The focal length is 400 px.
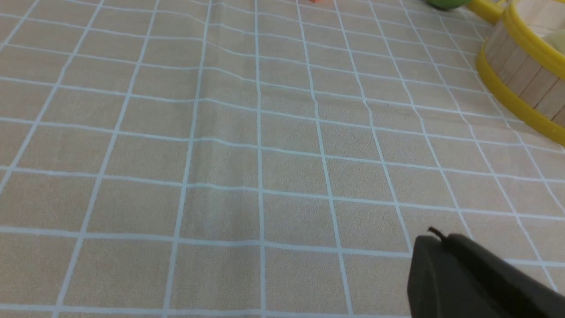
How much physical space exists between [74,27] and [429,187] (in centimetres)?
31.5

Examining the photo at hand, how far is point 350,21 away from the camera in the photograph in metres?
0.479

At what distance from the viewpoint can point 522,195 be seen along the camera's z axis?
12.82 inches

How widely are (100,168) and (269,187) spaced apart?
0.105 m

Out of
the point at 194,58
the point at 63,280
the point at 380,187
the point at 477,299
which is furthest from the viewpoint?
the point at 194,58

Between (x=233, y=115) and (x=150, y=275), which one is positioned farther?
(x=233, y=115)

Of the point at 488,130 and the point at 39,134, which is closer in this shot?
the point at 39,134

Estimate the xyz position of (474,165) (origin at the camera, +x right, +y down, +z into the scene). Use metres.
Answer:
(0.162, 0.005, 0.339)

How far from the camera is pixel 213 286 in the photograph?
0.688 feet

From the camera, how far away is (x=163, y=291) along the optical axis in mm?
202

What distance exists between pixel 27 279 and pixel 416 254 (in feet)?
0.588

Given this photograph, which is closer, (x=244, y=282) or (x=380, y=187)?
(x=244, y=282)

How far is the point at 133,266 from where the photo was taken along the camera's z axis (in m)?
0.207

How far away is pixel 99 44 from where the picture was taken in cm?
33.1

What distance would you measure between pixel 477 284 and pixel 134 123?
24.4 centimetres

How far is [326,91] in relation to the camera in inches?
14.26

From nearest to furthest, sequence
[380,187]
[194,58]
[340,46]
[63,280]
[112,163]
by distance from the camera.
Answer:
1. [63,280]
2. [112,163]
3. [380,187]
4. [194,58]
5. [340,46]

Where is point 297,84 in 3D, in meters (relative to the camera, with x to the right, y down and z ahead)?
(0.014, -0.066, 0.359)

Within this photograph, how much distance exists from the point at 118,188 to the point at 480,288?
207 millimetres

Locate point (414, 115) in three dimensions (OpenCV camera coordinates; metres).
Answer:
(0.122, -0.040, 0.371)

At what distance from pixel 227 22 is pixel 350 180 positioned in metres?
0.220

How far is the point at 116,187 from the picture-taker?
0.238 meters

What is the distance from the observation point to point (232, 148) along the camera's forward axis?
11.14 inches
